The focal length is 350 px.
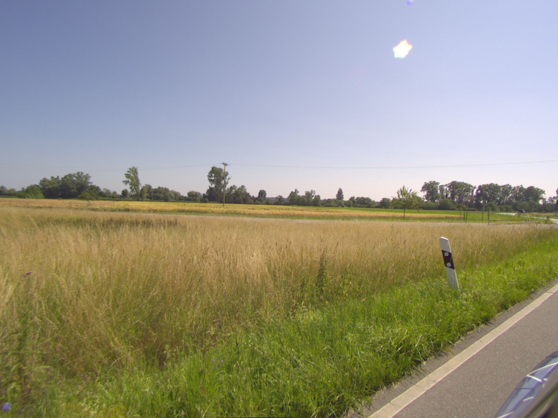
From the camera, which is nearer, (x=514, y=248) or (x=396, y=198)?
(x=514, y=248)

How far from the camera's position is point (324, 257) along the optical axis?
7130 millimetres

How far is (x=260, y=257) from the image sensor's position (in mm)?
7079

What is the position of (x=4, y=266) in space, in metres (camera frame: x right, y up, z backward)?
(-3.27, -0.66, -3.95)

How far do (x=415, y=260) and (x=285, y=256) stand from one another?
123 inches

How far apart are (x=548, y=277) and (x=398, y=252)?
2968mm

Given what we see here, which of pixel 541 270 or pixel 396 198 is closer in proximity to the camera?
pixel 541 270

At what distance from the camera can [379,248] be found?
7.31 metres

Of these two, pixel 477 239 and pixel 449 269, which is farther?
pixel 477 239

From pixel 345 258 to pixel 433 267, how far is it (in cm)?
240

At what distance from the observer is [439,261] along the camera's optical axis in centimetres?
907

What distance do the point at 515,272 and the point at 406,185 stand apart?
38.7 meters

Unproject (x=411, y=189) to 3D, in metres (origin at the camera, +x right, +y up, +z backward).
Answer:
(17.03, 2.45, -45.74)

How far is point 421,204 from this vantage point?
146 feet

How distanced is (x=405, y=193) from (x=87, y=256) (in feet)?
144

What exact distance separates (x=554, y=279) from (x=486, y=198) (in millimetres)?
54916

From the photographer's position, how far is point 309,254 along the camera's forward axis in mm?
7407

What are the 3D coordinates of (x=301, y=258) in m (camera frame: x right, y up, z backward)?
(0.53, -1.10, -8.05)

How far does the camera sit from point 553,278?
786cm

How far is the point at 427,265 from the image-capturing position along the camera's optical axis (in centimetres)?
795

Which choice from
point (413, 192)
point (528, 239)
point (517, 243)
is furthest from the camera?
point (413, 192)

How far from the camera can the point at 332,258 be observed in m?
7.48

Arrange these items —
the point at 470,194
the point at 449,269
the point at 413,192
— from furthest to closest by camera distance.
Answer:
the point at 413,192, the point at 470,194, the point at 449,269
